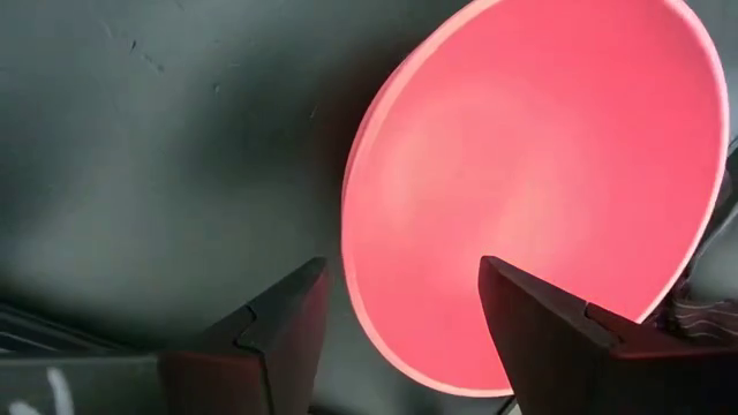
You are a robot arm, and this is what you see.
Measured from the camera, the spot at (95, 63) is 136 millimetres away.
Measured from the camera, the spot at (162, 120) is 149 millimetres away.
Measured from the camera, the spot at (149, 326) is 174 millimetres away.
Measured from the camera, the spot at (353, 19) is 157 millimetres away.
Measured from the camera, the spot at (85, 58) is 135 millimetres away.
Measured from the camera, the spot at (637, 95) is 146 millimetres away.
